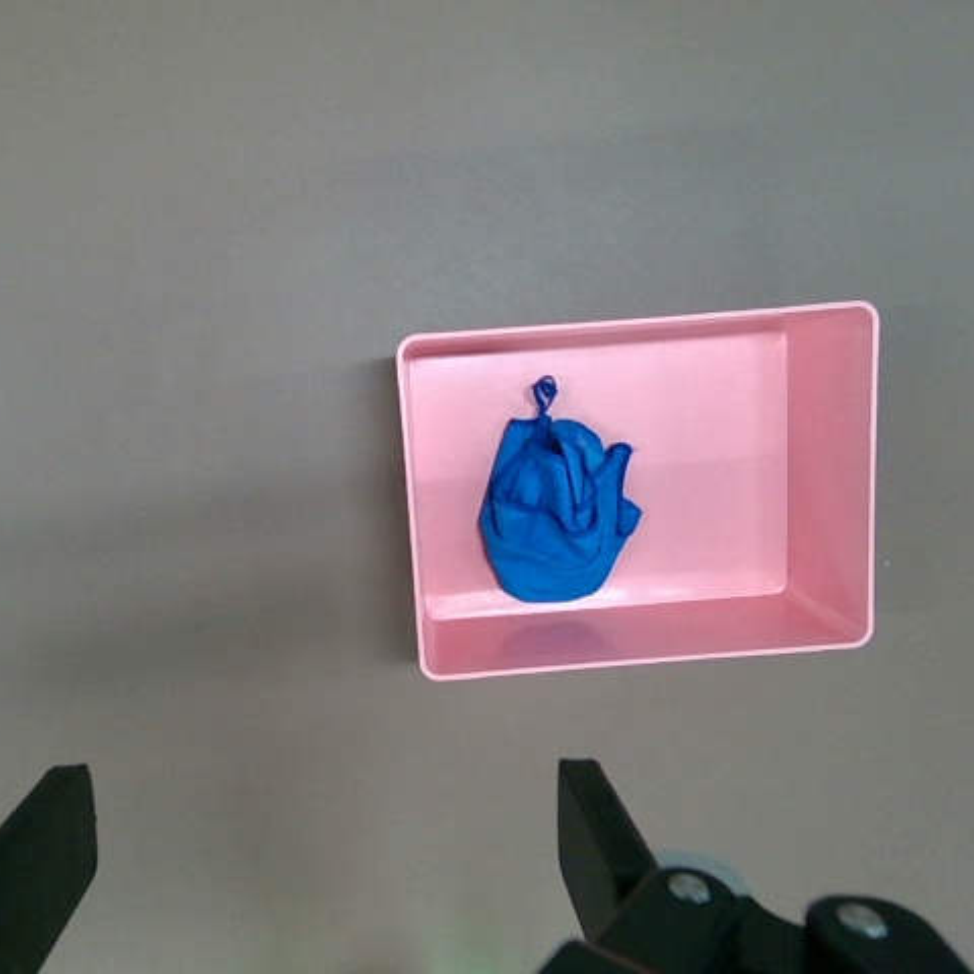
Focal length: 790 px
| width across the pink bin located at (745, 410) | 33.3 centimeters |
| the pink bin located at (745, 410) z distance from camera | 61.8 centimeters |
